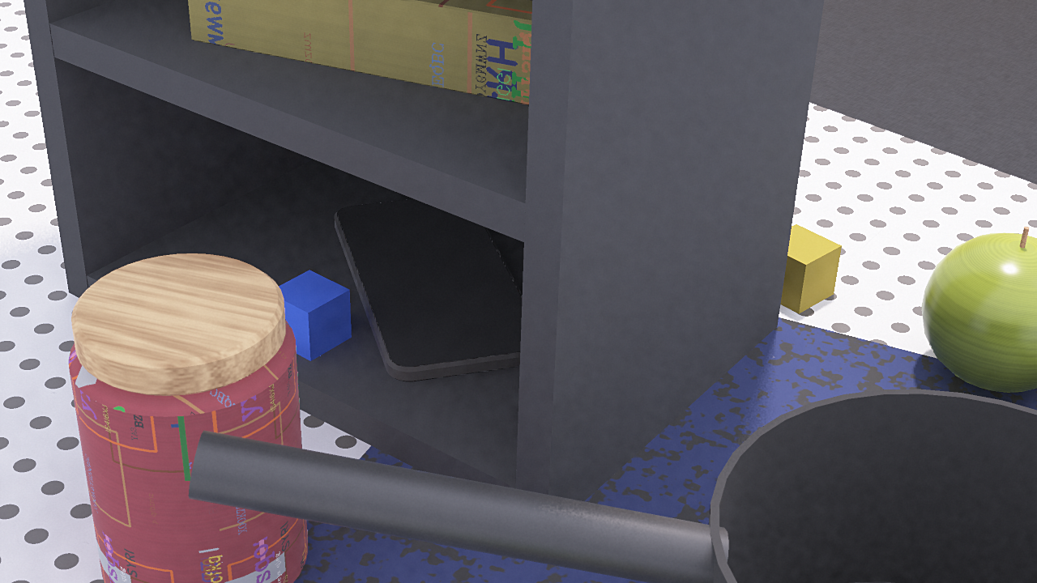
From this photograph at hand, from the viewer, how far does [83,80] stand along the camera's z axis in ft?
2.33

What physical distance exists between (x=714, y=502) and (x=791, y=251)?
29.7 centimetres

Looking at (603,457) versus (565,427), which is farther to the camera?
(603,457)

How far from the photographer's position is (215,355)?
513 millimetres

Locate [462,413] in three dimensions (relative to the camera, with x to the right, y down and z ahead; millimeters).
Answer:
(-25, 54, 667)

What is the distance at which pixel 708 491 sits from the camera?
652 millimetres

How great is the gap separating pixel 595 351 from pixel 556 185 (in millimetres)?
91

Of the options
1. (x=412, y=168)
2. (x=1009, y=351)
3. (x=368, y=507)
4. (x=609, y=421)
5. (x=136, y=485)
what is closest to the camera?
(x=368, y=507)

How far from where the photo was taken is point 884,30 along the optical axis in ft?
10.79

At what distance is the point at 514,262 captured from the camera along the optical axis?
77.9 centimetres

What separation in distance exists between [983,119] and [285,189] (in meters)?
2.33

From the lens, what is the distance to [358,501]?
1.543ft

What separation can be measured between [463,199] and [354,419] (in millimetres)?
146

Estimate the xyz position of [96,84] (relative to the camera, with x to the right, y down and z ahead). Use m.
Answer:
(-0.202, -0.099, 0.719)

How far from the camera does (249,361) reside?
1.714 ft

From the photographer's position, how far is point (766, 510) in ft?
1.82

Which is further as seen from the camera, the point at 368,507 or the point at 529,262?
the point at 529,262
